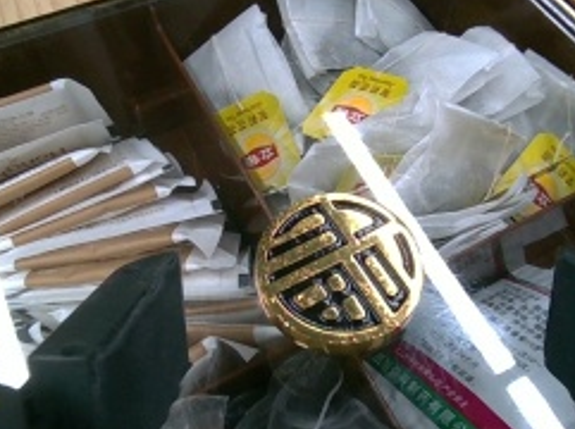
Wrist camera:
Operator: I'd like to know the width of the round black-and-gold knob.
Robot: About 3.3 cm.
